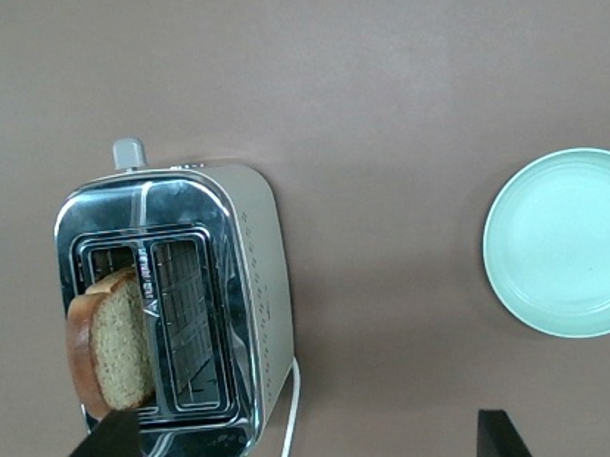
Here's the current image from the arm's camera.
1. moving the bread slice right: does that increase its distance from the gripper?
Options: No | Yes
No
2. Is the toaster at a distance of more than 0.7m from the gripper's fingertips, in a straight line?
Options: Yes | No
No
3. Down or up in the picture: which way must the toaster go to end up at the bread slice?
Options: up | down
down
